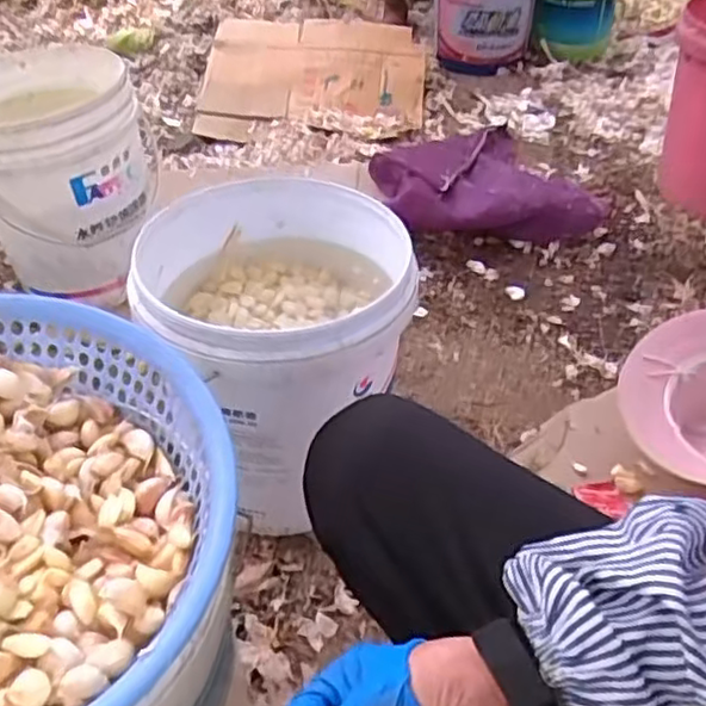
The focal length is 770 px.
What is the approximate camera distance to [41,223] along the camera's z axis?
3.921ft

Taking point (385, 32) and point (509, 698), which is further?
point (385, 32)

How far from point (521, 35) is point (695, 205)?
0.94 meters

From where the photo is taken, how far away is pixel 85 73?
131.0 centimetres

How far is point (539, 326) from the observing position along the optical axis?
1267 millimetres

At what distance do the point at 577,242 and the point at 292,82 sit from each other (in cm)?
88.0

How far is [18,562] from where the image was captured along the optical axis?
0.52 meters

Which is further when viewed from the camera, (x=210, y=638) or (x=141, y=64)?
(x=141, y=64)

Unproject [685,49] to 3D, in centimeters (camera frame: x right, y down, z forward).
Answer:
(60.2, -55.0, 134.8)

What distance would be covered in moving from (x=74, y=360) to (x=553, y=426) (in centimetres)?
69.3

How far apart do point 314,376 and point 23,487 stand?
1.028 feet

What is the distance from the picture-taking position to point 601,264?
1.43 meters

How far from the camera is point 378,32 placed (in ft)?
6.70

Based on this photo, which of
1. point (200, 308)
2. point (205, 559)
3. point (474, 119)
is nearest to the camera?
point (205, 559)

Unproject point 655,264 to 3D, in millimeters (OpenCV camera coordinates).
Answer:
(556, -165, 1402)

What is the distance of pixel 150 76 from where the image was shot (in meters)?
2.01

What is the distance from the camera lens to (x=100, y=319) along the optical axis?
2.028 ft

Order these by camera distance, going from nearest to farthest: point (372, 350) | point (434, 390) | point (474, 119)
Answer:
point (372, 350) → point (434, 390) → point (474, 119)

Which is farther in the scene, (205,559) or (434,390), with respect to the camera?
(434,390)

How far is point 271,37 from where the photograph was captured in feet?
6.55

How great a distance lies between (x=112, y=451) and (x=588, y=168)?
4.528 ft

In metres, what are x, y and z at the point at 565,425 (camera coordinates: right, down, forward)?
(0.298, 0.099, 1.087)

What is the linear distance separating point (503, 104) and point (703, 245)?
2.470ft
